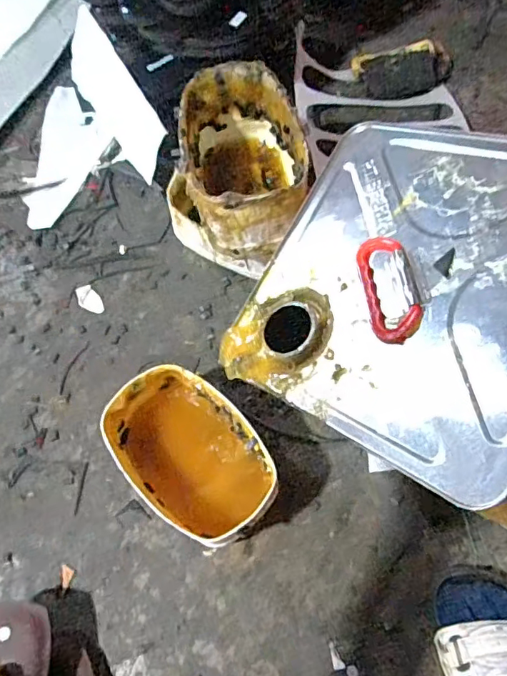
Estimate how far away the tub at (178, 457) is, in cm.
57.5
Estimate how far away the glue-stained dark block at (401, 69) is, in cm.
81.9
